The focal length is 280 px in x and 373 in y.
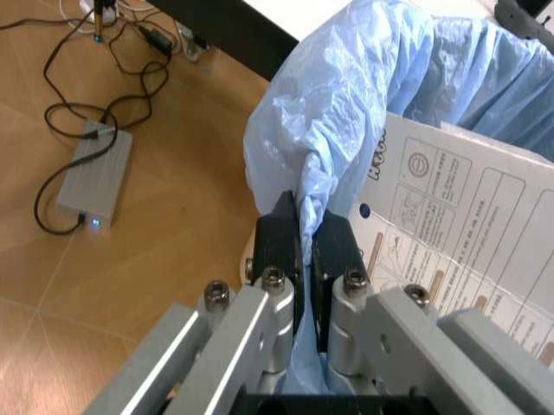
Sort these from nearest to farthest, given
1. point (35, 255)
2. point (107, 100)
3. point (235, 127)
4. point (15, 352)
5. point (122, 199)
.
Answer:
point (15, 352) < point (35, 255) < point (122, 199) < point (107, 100) < point (235, 127)

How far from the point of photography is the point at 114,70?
3.544ft

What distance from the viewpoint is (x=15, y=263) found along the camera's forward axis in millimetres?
710

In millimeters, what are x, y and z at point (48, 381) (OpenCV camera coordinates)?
(-535, 303, 653)

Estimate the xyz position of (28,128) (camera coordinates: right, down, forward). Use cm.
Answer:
(-75.8, -18.7, 85.3)

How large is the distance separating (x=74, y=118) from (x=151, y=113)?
0.250m

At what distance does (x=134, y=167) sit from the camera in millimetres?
960

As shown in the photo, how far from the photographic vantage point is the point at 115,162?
89.5cm

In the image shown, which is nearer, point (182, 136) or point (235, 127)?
point (182, 136)

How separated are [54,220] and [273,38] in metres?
0.864

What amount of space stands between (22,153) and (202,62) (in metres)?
0.764

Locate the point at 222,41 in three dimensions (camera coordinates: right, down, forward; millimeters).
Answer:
(-41, -97, 215)

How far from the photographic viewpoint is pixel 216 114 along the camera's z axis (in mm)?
1237

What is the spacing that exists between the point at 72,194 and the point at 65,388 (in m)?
0.386

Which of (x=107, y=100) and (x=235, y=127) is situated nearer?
(x=107, y=100)

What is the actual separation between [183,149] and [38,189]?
0.454m

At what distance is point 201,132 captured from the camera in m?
1.154

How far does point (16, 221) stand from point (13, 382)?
0.310 meters

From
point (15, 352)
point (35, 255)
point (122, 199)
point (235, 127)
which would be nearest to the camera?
point (15, 352)

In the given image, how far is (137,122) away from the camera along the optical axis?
1.036 m

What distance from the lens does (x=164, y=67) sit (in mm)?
1207

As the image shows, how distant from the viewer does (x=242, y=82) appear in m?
1.406

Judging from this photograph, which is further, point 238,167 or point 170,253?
point 238,167
